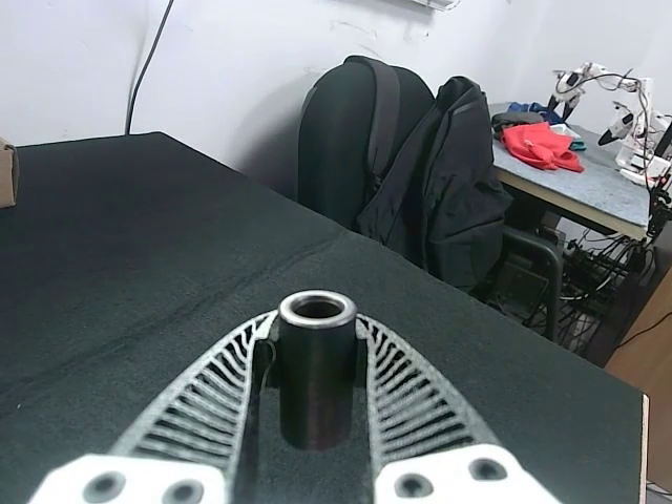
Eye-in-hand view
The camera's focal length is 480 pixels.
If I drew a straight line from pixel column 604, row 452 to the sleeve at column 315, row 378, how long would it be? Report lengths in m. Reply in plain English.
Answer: roughly 0.285 m
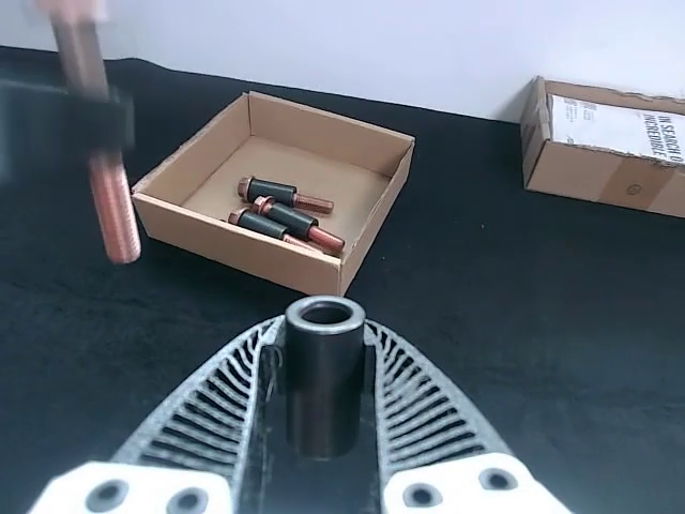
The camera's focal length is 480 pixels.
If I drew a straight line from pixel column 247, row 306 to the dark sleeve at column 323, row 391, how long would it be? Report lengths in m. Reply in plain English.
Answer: roughly 0.214 m
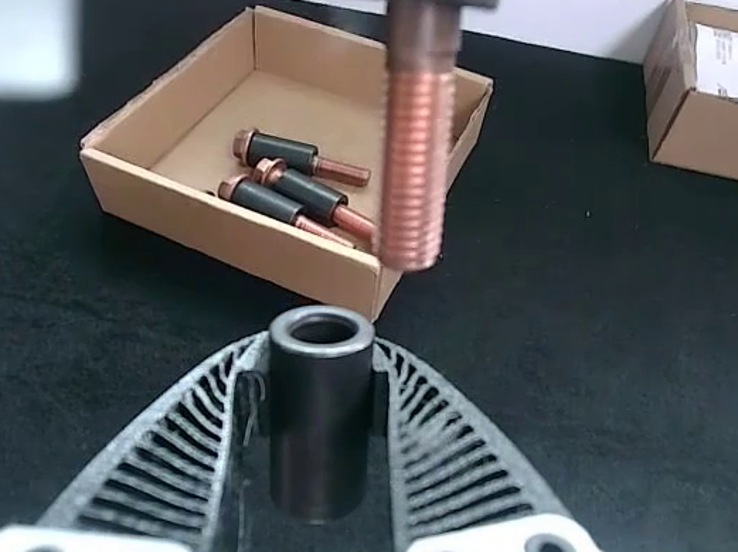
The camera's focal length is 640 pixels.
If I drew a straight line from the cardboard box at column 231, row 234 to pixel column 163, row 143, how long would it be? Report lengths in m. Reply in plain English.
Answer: roughly 0.093 m
